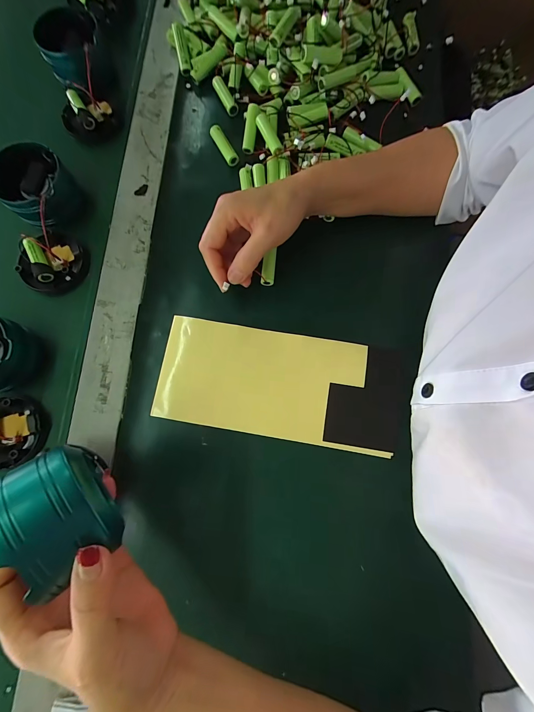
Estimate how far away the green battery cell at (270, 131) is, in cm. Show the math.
Edges: (259, 114), (277, 154)
Real size ≈ 5.2 cm
Size in the image = √((277 − 259)² + (154 − 114)²) = 44 px
Focal length ≈ 290 px
Distance from the camera = focal length × real size / size in the image = 290 × 5.2 / 44 = 34.3 cm
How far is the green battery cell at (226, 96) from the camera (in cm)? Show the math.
Edges: (214, 76), (236, 115)
Real size ≈ 5.6 cm
Size in the image = √((236 − 214)² + (115 − 76)²) = 45 px
Distance from the camera = focal length × real size / size in the image = 290 × 5.6 / 45 = 36.1 cm
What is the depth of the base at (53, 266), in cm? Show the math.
Edges: (15, 265), (90, 265)
Real size ≈ 8.1 cm
Size in the image = 90 − 15 = 75 px
Distance from the camera = focal length × real size / size in the image = 290 × 8.1 / 75 = 31.3 cm
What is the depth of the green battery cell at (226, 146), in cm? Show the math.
Edges: (211, 126), (235, 165)
Real size ≈ 5.6 cm
Size in the image = √((235 − 211)² + (165 − 126)²) = 46 px
Distance from the camera = focal length × real size / size in the image = 290 × 5.6 / 46 = 35.3 cm
